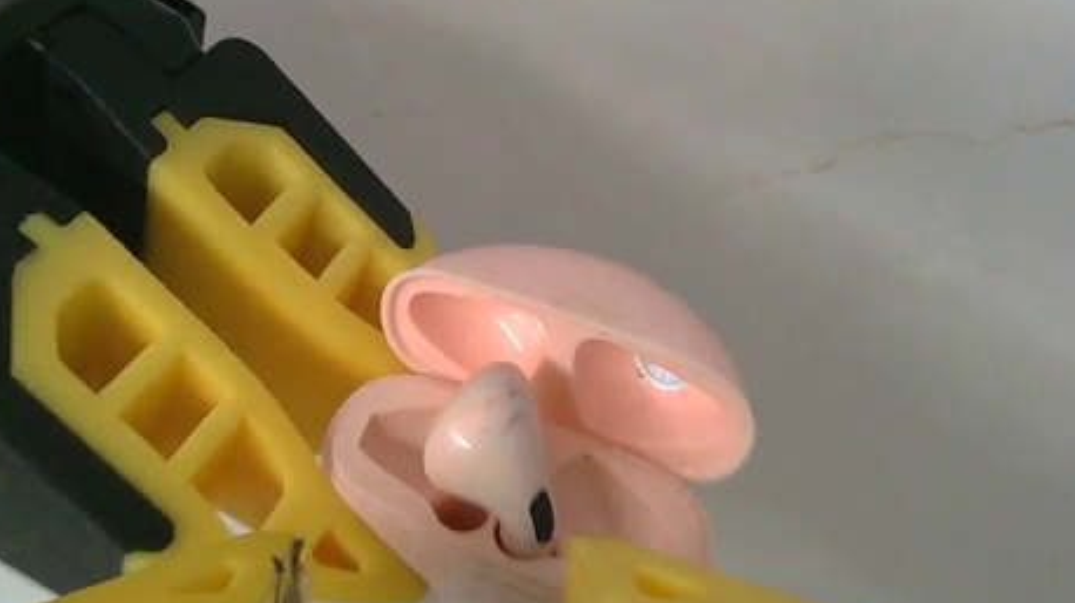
Q: How wide is the pale pink earbud seen at (484, 446), for grasping purposes?
A: Just about 0.014 m.
Q: Distance from the pink case seen at (646, 414) to the pale pink earbud seen at (484, 446)?
A: I get 0.021 m.
Q: i need the depth for the pale pink earbud seen at (484, 446)
A: The depth is 0.103 m.
